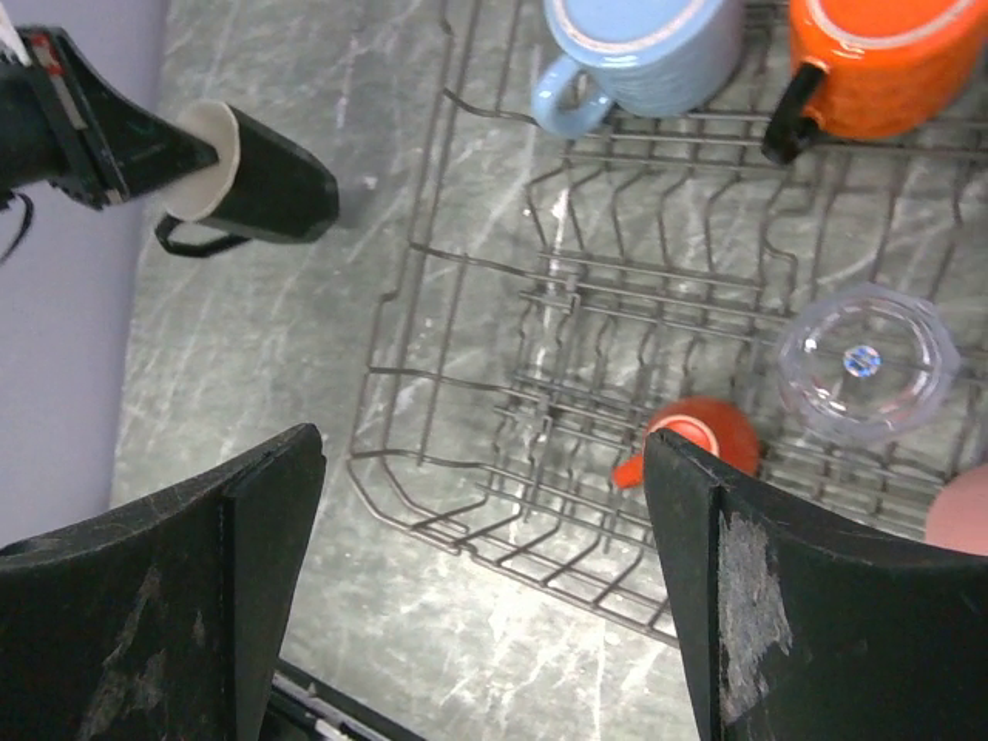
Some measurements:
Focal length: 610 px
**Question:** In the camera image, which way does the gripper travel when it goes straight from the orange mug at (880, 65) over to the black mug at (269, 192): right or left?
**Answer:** left

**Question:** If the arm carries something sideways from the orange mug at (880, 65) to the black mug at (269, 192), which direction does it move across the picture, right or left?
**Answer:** left

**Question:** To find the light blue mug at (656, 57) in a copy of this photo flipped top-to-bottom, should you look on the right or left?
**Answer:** right

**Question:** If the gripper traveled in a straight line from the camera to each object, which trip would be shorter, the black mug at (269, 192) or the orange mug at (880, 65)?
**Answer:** the orange mug

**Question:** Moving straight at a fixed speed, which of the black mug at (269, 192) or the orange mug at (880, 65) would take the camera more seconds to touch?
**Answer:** the black mug

